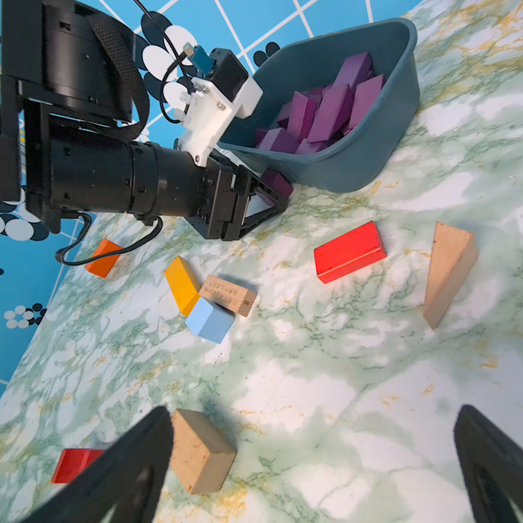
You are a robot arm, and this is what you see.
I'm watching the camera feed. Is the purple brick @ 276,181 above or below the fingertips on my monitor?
above
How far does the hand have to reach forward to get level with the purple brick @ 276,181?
26.7 centimeters
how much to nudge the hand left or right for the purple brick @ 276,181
3.5 centimeters left
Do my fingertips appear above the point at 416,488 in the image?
yes
